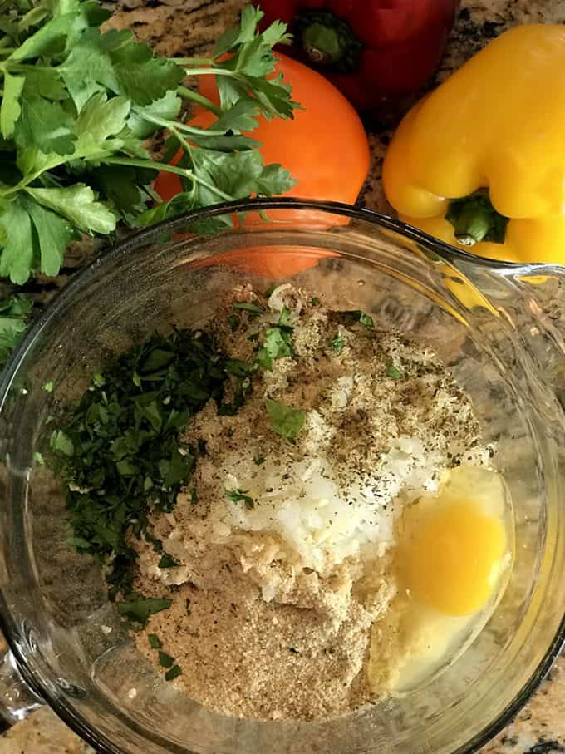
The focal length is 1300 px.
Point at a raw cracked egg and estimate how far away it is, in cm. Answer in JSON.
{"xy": [456, 542], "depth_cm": 40.3}
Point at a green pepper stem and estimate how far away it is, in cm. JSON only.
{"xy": [327, 41], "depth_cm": 42.8}
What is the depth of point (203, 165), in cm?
38.7
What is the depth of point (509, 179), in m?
0.417
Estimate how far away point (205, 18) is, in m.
0.457
